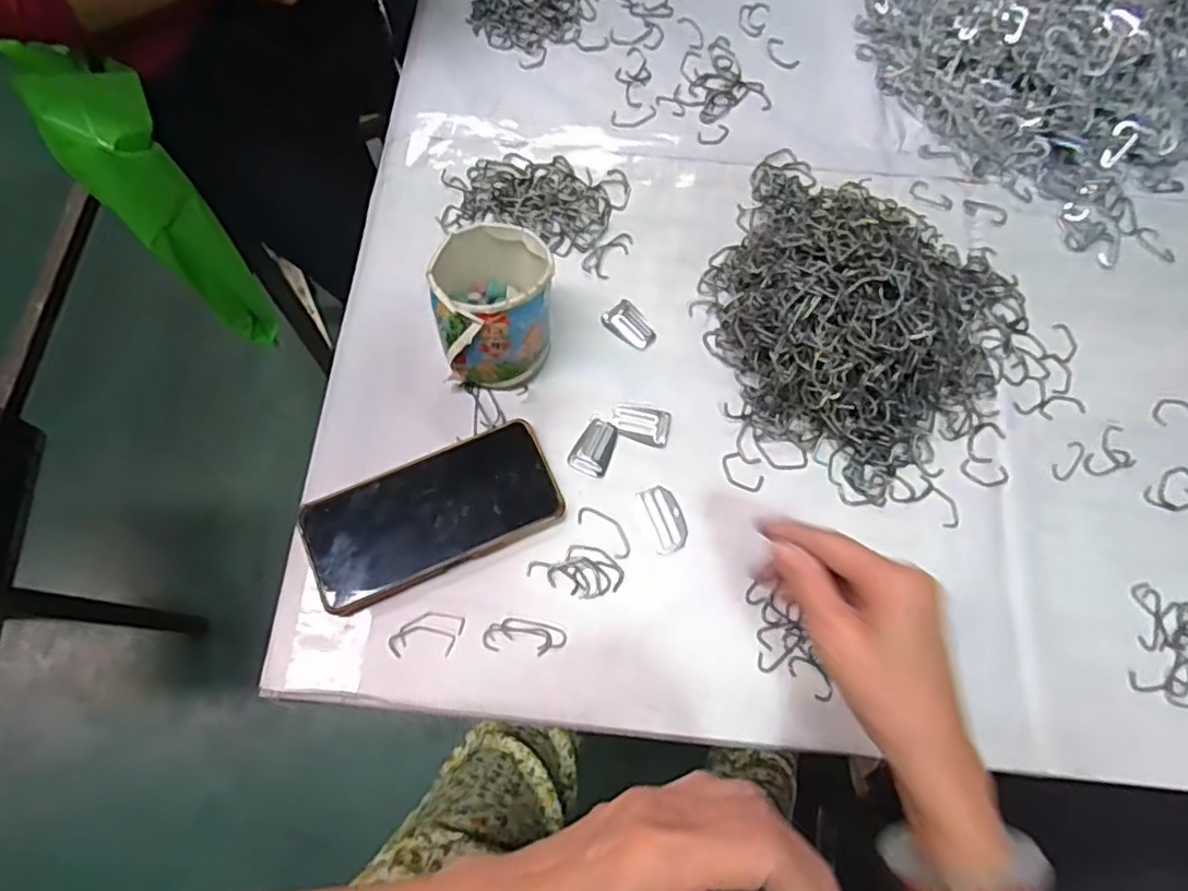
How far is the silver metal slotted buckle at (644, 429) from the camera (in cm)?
48.1
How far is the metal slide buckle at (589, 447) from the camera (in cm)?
47.3
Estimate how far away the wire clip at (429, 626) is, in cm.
43.3
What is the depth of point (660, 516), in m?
0.457
